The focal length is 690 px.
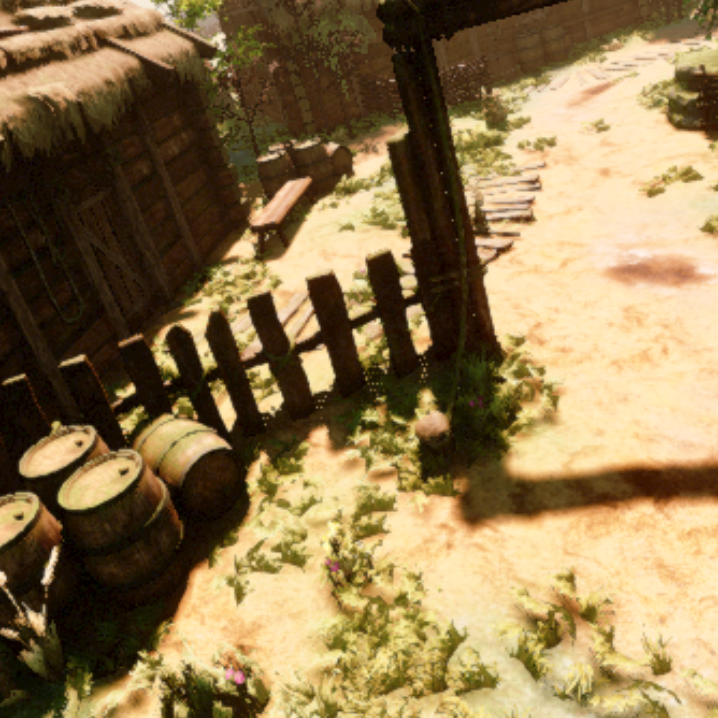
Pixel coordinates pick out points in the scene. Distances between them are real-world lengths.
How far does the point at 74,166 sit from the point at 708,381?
313 inches

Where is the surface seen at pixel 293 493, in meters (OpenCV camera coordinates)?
(-0.57, 1.12, 6.20)

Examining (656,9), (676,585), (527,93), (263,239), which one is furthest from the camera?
(656,9)

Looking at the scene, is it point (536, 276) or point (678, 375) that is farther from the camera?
point (536, 276)

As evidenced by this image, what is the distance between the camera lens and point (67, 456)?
5772 mm

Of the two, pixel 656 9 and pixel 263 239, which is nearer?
pixel 263 239

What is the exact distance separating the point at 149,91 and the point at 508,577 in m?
9.45

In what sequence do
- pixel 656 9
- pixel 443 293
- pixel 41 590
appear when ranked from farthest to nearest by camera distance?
pixel 656 9, pixel 443 293, pixel 41 590

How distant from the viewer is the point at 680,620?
4.40 metres

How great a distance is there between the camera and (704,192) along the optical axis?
360 inches

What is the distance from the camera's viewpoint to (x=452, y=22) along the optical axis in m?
5.50

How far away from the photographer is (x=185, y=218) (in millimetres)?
11610

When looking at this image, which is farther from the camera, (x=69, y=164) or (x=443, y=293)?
(x=69, y=164)

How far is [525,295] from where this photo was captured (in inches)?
321

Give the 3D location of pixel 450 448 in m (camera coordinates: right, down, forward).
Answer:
(0.77, 0.71, 5.94)

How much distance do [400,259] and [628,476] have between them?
17.8ft

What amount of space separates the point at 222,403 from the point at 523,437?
3.52 meters

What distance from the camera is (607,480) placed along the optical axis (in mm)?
5451

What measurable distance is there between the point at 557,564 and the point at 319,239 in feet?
24.5

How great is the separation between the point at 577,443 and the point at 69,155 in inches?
286

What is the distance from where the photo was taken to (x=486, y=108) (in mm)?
15132

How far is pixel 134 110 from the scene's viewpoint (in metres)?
10.3

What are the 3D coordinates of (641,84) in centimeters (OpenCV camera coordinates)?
(621, -603, 1436)
